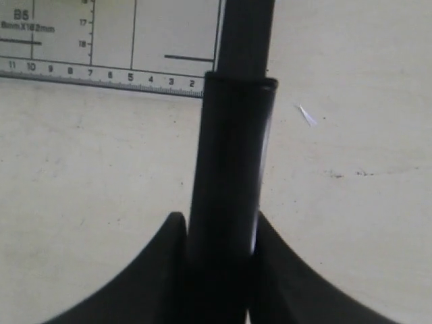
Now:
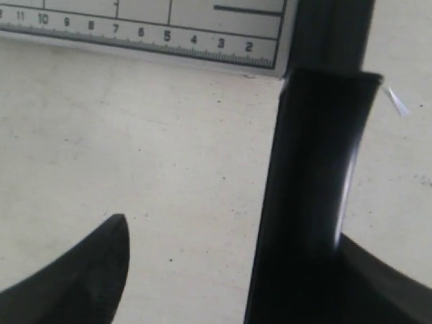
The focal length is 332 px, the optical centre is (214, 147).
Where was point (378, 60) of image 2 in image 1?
[290, 87]
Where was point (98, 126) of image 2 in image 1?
[75, 147]
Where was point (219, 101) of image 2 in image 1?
[174, 122]
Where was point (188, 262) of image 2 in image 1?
hidden
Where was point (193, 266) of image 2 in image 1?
hidden
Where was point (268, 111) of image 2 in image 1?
hidden
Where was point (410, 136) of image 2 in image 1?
[317, 141]
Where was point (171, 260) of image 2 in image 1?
hidden
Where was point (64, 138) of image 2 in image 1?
[44, 159]
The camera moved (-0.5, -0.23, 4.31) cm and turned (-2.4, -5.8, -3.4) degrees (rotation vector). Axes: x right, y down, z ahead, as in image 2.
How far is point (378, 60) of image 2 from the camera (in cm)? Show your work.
Same point in image 1: (290, 87)
Lens distortion: small
With the camera's turn undone = (290, 87) rotated by (2.4, 5.8, 3.4) degrees = (331, 76)
Parallax in x = 331 - 378 = -47 px
Pixels from centre = 331 - 214 = 117 px
Depth = (focal length * move right - pixels from centre * move ahead) / parallax = (332 * (-0.5) - 117 * 4.31) / (-47) = (-166 - 504.27) / (-47) = -670.27 / (-47) = 14.3 cm
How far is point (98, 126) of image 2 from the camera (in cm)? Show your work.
Same point in image 1: (75, 147)
Lens distortion: small
With the camera's turn undone = (75, 147) rotated by (2.4, 5.8, 3.4) degrees = (113, 126)
Parallax in x = 113 - 98 = 15 px
Pixels from centre = 113 - 214 = -101 px
Depth = (focal length * move right - pixels from centre * move ahead) / parallax = (332 * (-0.5) - (-101) * 4.31) / 15 = (-166 - (-435.31)) / 15 = 269.31 / 15 = 18.0 cm
